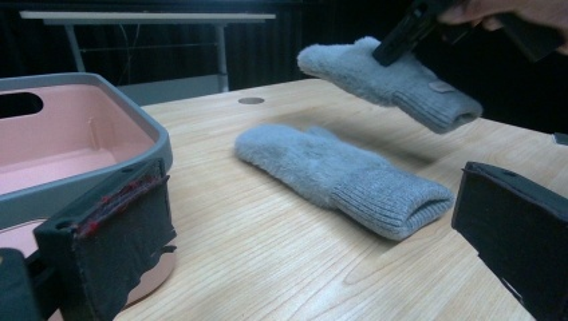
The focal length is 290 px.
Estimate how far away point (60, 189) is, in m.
0.113
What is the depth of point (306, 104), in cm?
52.6
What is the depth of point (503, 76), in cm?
69.8
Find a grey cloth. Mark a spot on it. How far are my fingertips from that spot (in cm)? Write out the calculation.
Where the fingertips would meet: pixel (310, 177), depth ≈ 11.2 cm
Grey cloth: pixel (401, 84), depth ≈ 30.2 cm
Forward = object depth - fingertip depth = 30.2 - 11.2 = 19.0 cm
Right of the fingertips ≈ 11.3 cm
Down from the fingertips ≈ -8.5 cm
Straight-line distance = √(forward² + right² + down²) = √(19.0² + 11.3² + (-8.5)²) = 23.7 cm
